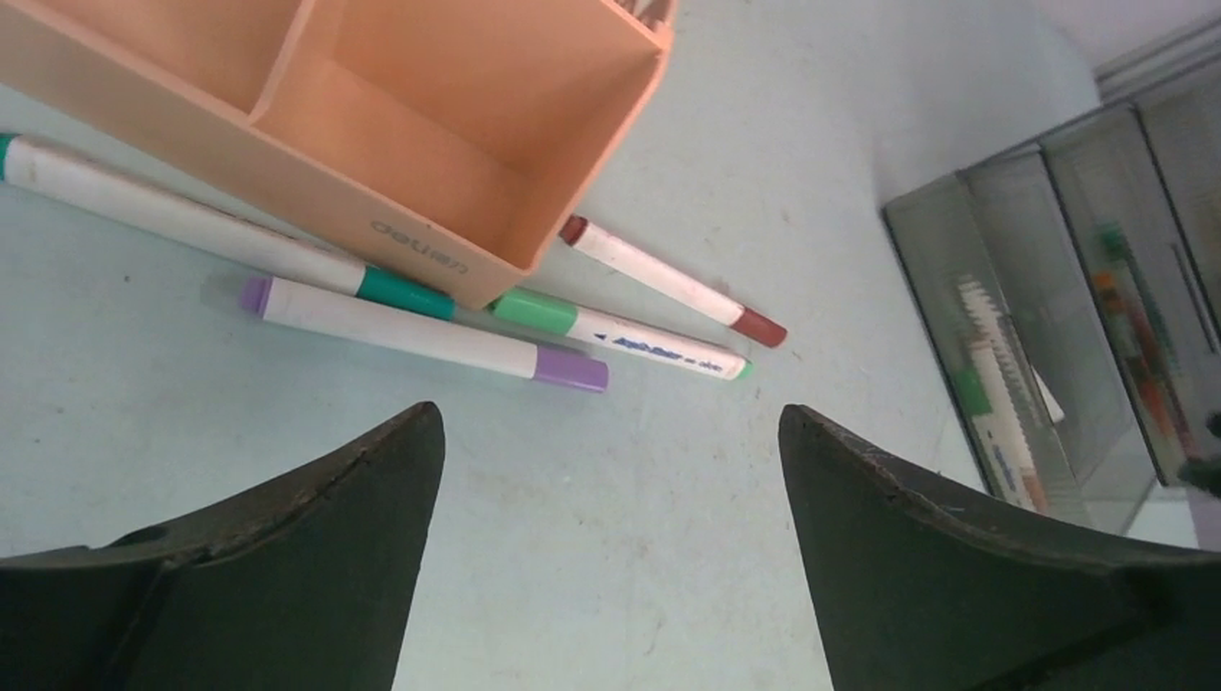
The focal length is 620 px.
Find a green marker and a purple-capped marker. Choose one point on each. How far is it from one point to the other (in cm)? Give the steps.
Green marker: at (536, 310), depth ~ 22.3 cm
Purple-capped marker: at (298, 305), depth ~ 17.6 cm
Difference across the image ~ 6.2 cm
Depth difference = 22.3 - 17.6 = 4.7 cm
Distance = sqrt(difference across the image**2 + depth difference**2) = sqrt(6.2**2 + 4.7**2) = 7.8 cm
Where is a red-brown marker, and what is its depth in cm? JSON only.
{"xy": [586, 238], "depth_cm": 24.4}
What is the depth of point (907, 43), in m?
0.46
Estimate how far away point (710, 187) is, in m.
0.30
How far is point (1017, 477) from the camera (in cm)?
37.4
